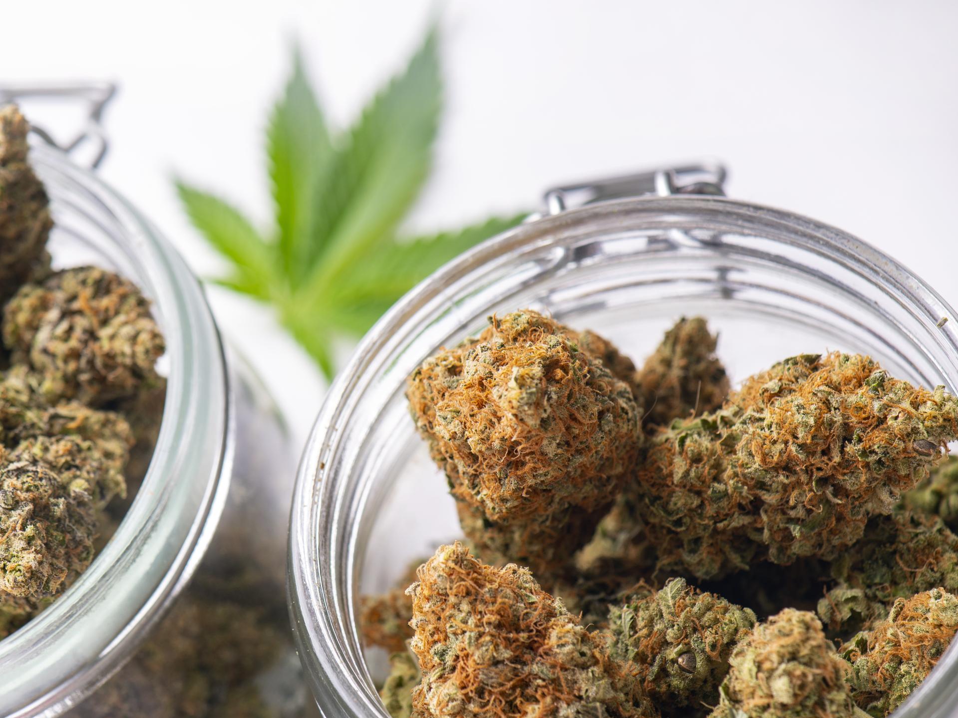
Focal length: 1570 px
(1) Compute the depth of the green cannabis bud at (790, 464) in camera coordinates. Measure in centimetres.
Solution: 18.7 cm
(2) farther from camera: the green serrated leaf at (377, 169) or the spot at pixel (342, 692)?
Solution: The green serrated leaf at (377, 169)
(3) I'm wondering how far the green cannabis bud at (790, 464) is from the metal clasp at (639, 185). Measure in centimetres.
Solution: 6.8 cm
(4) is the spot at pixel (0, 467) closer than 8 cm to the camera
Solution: No
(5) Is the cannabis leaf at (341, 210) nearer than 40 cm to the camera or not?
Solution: Yes
